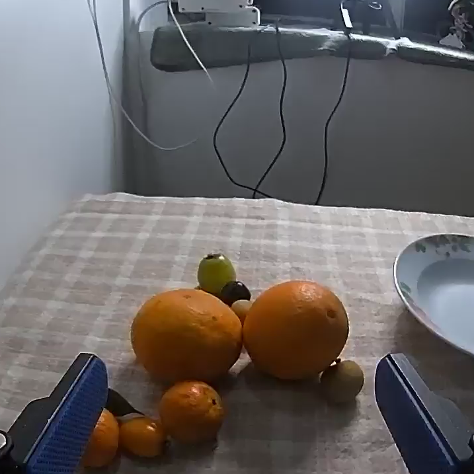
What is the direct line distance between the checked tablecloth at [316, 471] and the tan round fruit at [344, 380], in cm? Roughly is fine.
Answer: Around 6 centimetres, point to point.
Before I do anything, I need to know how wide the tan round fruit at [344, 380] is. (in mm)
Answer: Somewhere near 29 millimetres.
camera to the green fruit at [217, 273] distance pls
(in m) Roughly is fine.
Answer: Around 0.34 metres.
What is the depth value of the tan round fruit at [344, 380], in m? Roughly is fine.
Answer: That's 0.24 metres.
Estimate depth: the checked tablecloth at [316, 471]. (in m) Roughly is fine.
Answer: Its depth is about 0.21 metres.
